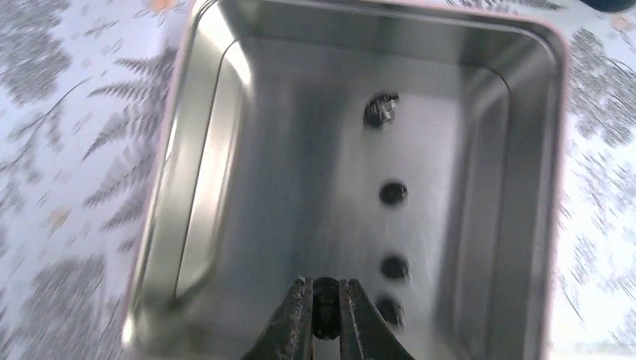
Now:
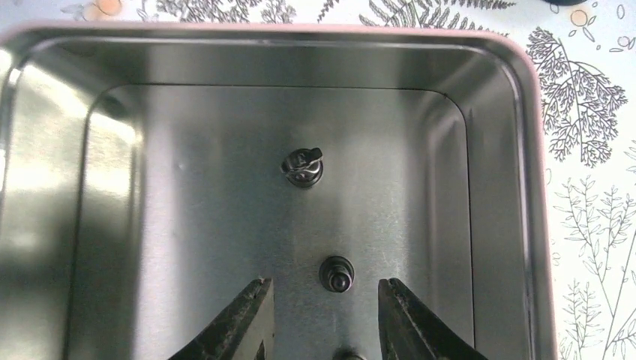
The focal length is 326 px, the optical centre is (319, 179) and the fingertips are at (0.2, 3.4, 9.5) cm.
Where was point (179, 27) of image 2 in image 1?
out of view
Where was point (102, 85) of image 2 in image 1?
[236, 35]
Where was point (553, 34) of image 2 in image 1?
[594, 35]
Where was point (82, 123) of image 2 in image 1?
[217, 66]
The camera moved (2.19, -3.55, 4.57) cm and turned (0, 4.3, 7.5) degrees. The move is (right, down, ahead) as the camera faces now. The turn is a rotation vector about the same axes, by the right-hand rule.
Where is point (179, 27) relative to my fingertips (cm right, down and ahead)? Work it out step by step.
In image 1: out of view, so can't triangulate
Depth by eye ≈ 11.0 cm
Right of the camera = (x - centre x) · depth / focal length = (179 - 319) · 11.0 / 326 = -4.7 cm
Down from the camera = (y - centre y) · depth / focal length = (27 - 179) · 11.0 / 326 = -5.1 cm
From the fingertips = (right, down, depth) - fingertips = (-4.7, -5.1, 11.0) - (0.2, 3.4, 9.5) = (-4.9, -8.5, 1.5) cm
Between the fingers? no
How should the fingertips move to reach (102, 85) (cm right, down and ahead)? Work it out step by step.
In image 1: (236, 35)
Lens distortion: small
Without the rotation = (236, 35) rotated by (0, -4.3, -7.5) degrees = (191, 45)
Shift in x = 191 - 102 = 89 px
Pixels from centre = 191 - 319 = -128 px
Depth = (focal length · move right - pixels from centre · move ahead) / shift = (326 · 2.19 - (-128) · 4.57) / 89 = (713.94 - (-584.96)) / 89 = 1298.9 / 89 = 14.6 cm
Right of the camera ≈ -9.9 cm
Down from the camera ≈ -4.2 cm
From the fingertips = (right, down, depth) - fingertips = (-9.9, -4.2, 14.6) - (0.2, 3.4, 9.5) = (-10.1, -7.6, 5.1) cm
Between the fingers? no
